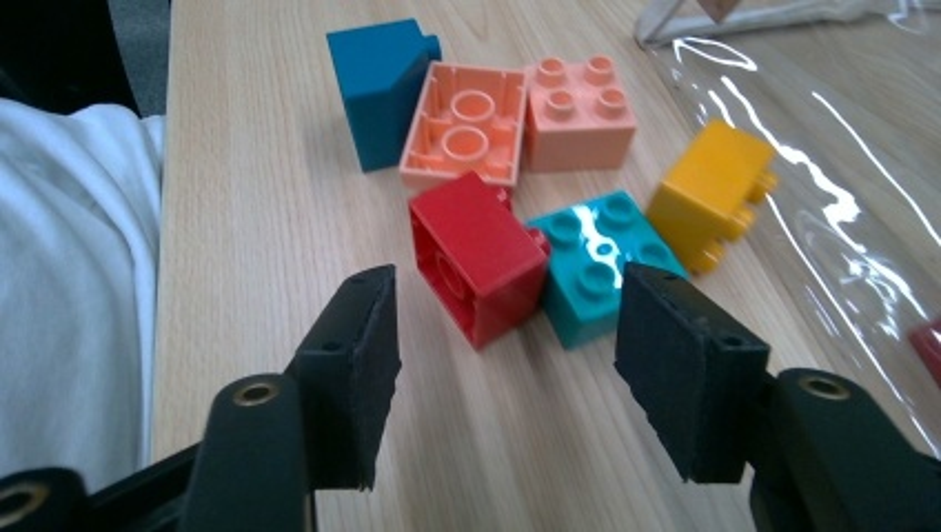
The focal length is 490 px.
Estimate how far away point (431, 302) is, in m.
0.14
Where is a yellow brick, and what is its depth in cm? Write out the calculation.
Position in the image: (713, 200)
Edges: (673, 164), (749, 224)
Span in pixels = √((749 − 673)² + (224 − 164)²) = 97 px
True span ≈ 2.4 cm
Distance from the camera = focal length × true span ÷ span in pixels = 490 × 2.4 ÷ 97 = 12.1 cm
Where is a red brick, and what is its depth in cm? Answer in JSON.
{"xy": [482, 267], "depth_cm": 10.8}
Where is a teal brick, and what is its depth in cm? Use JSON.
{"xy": [593, 264], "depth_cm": 11.8}
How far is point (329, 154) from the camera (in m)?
0.17
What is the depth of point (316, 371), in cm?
6.7
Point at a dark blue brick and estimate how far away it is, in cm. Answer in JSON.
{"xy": [380, 91], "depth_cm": 13.7}
